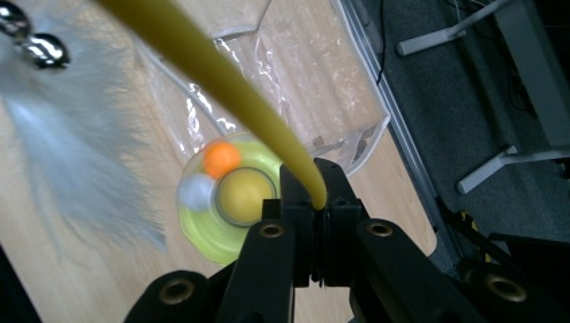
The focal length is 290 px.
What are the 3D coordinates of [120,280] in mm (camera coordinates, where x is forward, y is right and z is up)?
(384, -217, -158)

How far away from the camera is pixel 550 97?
1.386 metres

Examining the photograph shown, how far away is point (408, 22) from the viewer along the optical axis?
1.542 m

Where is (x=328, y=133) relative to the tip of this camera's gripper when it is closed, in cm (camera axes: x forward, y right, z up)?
(41.0, 7.0, 5.5)

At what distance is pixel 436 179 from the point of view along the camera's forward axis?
1.492 metres

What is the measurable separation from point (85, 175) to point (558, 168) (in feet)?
8.229

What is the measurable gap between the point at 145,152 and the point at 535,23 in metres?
1.717

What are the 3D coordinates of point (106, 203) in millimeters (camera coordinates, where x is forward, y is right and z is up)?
(387, -237, -57)

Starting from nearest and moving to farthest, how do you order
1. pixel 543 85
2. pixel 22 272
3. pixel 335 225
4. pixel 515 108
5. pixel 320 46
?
pixel 335 225, pixel 22 272, pixel 320 46, pixel 543 85, pixel 515 108

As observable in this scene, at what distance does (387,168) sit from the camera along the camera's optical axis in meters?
0.564

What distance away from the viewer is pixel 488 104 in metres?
1.699

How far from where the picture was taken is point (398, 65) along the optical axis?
4.868 feet

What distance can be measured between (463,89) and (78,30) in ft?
5.897

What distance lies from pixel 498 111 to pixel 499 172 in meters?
0.370

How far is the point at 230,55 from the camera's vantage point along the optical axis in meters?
0.472

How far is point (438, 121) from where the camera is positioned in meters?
1.541

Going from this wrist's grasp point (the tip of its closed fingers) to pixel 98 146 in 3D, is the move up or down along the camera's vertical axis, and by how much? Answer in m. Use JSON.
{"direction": "up", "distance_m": 0.027}

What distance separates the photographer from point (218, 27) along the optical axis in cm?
47.0

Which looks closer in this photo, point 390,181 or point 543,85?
point 390,181

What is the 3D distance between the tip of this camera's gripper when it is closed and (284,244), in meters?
0.048

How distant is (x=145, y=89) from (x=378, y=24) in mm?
1374

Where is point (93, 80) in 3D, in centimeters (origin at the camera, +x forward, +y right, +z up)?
(39.6, -26.1, 11.1)

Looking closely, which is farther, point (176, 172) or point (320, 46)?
point (320, 46)

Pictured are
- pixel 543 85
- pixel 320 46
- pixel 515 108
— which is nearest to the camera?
pixel 320 46

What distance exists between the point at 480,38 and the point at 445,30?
332 mm

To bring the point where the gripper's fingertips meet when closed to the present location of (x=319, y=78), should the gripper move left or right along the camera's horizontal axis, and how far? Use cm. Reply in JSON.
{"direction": "right", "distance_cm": 5.4}

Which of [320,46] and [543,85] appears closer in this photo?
[320,46]
